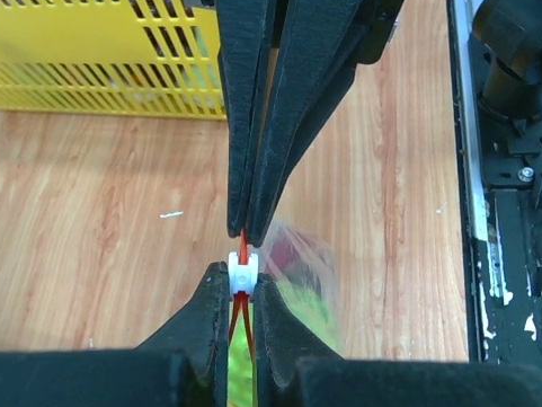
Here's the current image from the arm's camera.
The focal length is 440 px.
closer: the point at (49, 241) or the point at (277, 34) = The point at (277, 34)
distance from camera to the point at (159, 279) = 449 mm
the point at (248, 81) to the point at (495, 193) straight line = 385 mm
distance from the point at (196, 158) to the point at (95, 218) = 136 mm
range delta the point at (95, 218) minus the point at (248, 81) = 377 mm
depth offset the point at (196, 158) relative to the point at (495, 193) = 76 mm
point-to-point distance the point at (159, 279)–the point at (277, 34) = 371 mm
